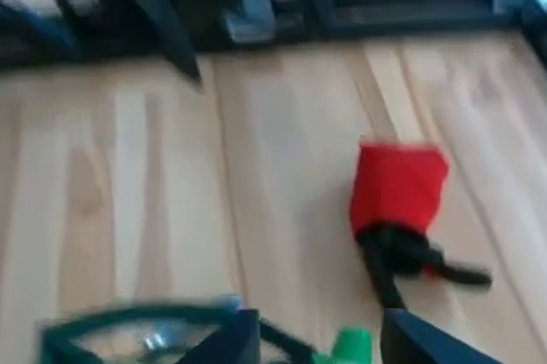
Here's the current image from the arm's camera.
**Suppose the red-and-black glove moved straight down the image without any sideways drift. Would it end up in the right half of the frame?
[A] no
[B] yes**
B

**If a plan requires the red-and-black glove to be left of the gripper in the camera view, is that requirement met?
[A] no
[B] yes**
A

